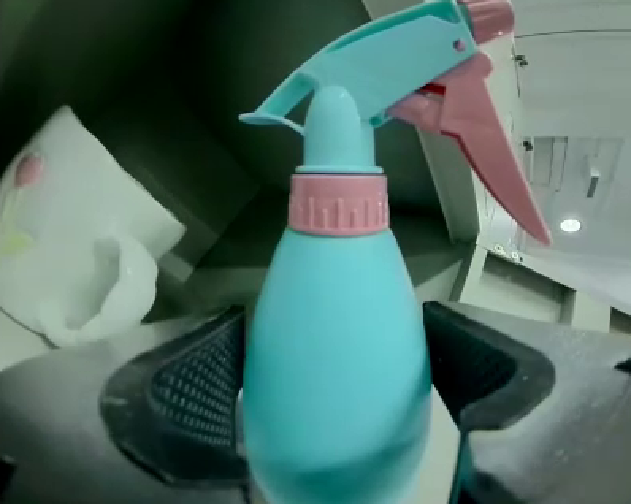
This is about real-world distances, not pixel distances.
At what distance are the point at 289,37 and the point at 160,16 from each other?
0.428ft

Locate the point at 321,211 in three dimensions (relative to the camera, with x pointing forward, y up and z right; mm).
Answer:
(68, 11, 2)

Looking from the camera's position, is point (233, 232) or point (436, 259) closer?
point (436, 259)

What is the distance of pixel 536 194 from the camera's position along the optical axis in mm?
3654

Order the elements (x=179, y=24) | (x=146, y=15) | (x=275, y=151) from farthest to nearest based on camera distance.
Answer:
1. (x=275, y=151)
2. (x=179, y=24)
3. (x=146, y=15)

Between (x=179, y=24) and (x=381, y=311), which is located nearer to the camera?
(x=381, y=311)

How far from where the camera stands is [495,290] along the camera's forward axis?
0.570 ft

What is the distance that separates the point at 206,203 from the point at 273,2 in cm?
35.1

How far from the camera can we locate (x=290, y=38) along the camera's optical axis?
0.422ft

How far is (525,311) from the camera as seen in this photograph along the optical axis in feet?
0.53

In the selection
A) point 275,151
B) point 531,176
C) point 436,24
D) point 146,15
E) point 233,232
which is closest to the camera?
point 436,24

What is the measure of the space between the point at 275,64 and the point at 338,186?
0.569ft

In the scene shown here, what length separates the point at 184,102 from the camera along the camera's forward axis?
327 mm

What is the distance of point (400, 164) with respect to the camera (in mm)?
172

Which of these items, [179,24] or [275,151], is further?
[275,151]

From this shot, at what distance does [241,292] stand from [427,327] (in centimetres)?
27.1

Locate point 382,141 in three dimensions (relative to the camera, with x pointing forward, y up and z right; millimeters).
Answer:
(161, 81, 51)

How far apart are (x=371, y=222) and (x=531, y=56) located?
7.419ft

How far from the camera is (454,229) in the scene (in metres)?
0.18

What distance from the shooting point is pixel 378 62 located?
2.28 inches

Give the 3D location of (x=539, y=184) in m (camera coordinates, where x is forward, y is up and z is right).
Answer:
(3.488, 1.077, 4.444)

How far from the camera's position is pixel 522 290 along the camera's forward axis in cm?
16.8

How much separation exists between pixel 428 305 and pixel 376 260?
0.04 metres
